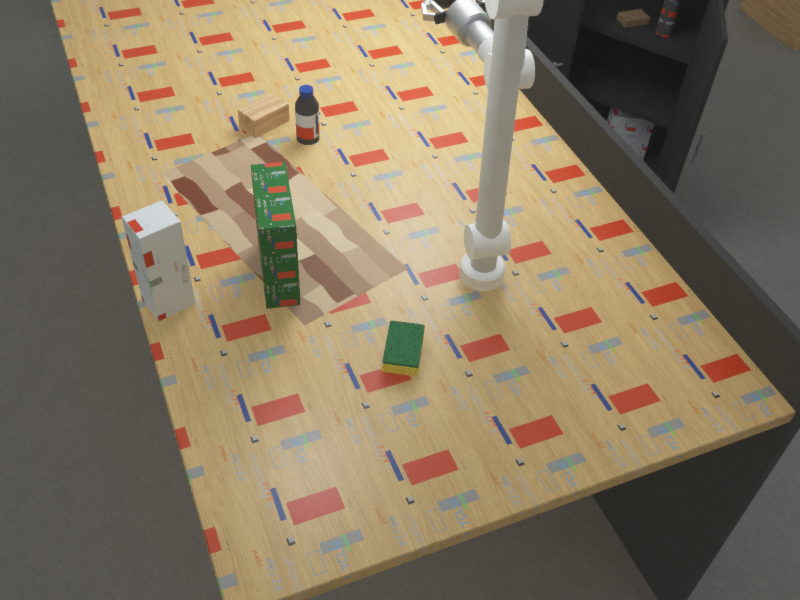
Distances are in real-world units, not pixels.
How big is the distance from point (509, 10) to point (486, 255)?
0.46 m

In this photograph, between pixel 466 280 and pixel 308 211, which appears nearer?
pixel 466 280

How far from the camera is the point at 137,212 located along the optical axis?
145.3 cm

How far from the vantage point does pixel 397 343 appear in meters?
1.51

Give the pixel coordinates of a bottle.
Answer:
[307,116]

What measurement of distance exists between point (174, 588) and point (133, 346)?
76.7 cm

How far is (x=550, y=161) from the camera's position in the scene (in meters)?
1.92

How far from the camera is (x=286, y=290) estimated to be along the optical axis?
5.131 feet

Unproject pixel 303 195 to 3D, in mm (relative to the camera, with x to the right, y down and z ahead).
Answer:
(-197, -213, 1805)

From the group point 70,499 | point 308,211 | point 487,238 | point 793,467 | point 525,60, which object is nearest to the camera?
point 525,60

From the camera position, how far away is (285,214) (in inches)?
58.04

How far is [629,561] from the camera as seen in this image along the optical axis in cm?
216.9

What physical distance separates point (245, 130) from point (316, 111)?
7.01 inches

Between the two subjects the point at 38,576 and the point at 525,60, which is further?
the point at 38,576

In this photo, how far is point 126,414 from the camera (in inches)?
94.31

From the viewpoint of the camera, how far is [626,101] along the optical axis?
3.05 metres

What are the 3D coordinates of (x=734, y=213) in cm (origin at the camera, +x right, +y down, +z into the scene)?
(116.6, -30.1, 308.2)

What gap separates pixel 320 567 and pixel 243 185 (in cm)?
85.8
